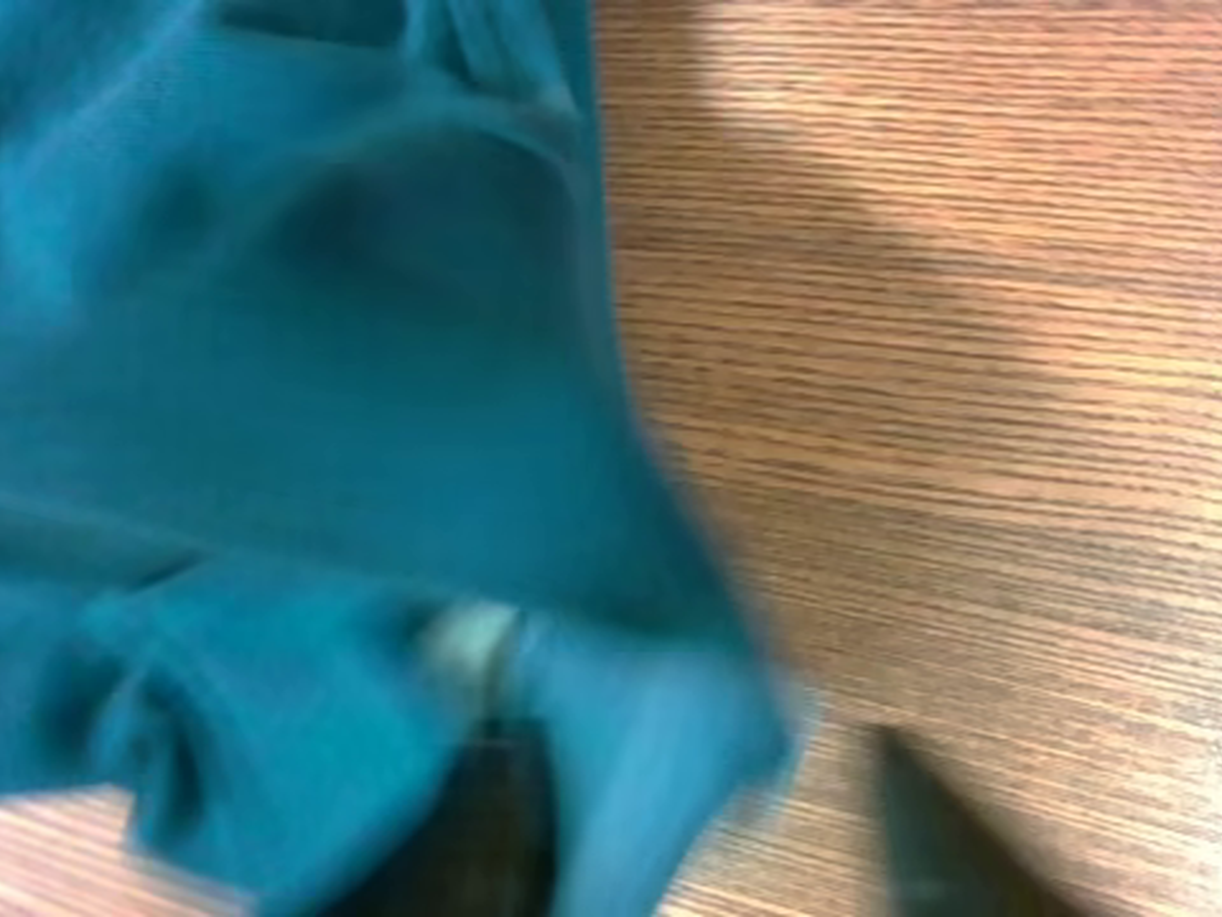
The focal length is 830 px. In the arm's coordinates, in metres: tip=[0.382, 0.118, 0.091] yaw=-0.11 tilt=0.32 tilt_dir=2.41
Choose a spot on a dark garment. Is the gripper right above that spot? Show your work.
Dark garment: pixel (273, 424)
Spot straight below the gripper: (830, 505)
Offset right in the image ~ -0.125 m
Offset up in the image ~ 0.017 m
Image right, in the arm's axes = (cos(yaw), sin(yaw)) = (cos(-0.11), sin(-0.11)) = (0.994, -0.110)
Image up, in the arm's axes = (-sin(yaw), cos(yaw)) = (0.110, 0.994)
Move = offset right * image right + offset up * image up = -0.125 * (0.994, -0.110) + 0.017 * (0.110, 0.994) = (-0.122, 0.031) m
Goal = tip + move = (0.382, 0.118) + (-0.122, 0.031) = (0.260, 0.149) m
Distance to move = sqrt((-0.122)**2 + 0.031**2) = 0.126 m
Lined up (within 0.02 m)? 0.126 >= 0.02, so no
